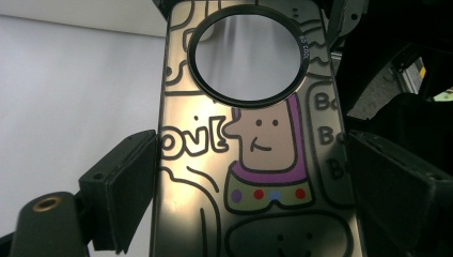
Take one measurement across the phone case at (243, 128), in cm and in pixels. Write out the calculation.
Physical size: about 7.1 cm
Edges: (159, 128), (342, 128)
Size in the image = 342 - 159 = 183 px
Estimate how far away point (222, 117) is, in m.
0.09
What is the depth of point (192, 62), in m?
0.10
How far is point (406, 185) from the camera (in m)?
0.06
